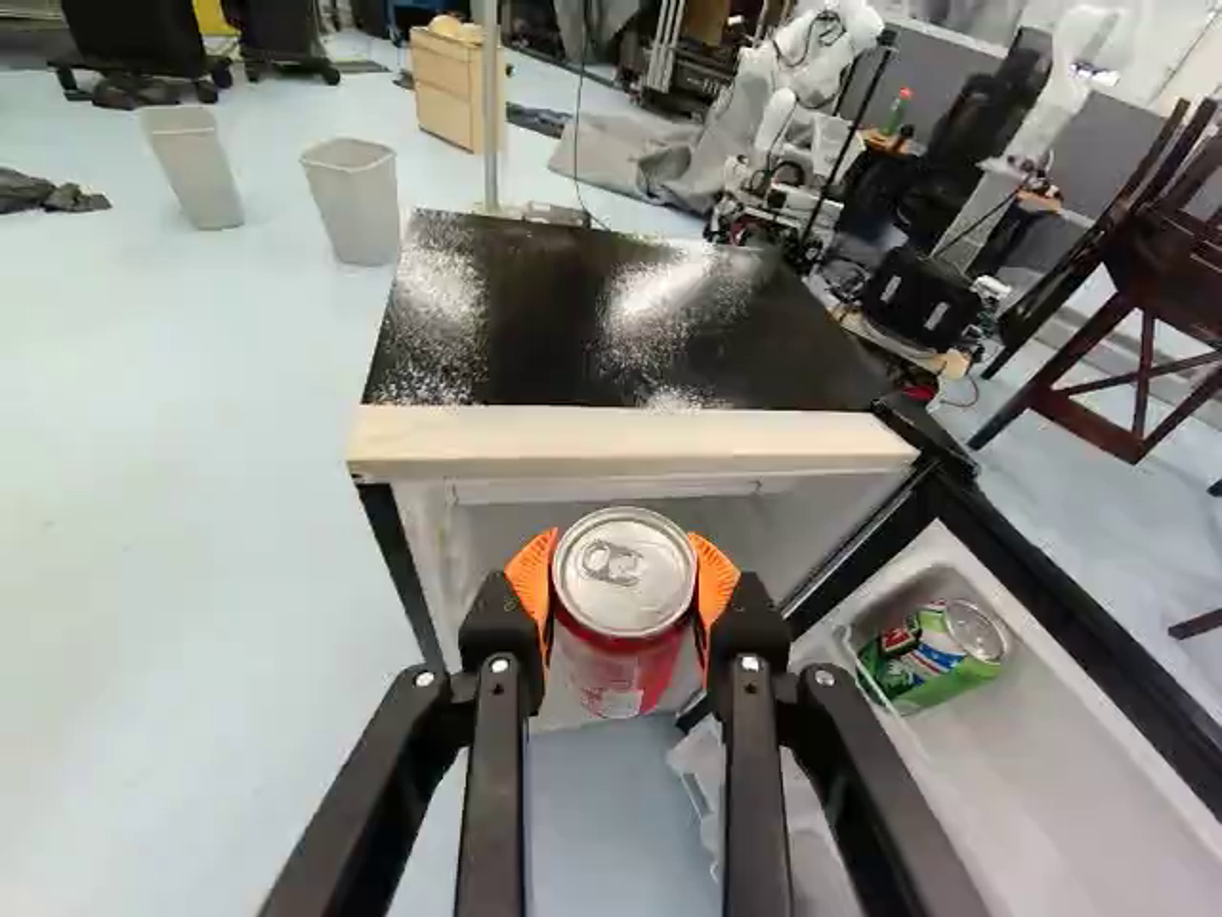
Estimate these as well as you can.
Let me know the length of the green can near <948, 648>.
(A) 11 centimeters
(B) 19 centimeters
(A) 11 centimeters
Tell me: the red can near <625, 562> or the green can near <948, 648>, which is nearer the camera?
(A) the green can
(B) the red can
(B) the red can
